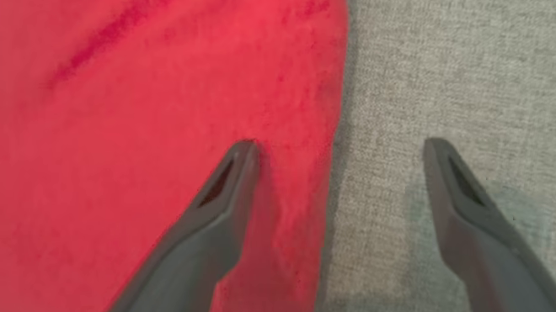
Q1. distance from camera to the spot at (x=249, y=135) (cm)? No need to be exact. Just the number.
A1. 11

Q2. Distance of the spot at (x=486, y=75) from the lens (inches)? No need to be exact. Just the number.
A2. 5

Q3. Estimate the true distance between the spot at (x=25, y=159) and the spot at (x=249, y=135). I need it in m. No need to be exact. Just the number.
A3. 0.07

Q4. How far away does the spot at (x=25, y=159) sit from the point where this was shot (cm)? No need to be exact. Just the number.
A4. 13

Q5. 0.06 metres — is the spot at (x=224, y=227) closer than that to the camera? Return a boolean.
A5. False

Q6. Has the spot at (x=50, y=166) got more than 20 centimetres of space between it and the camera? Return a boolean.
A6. False

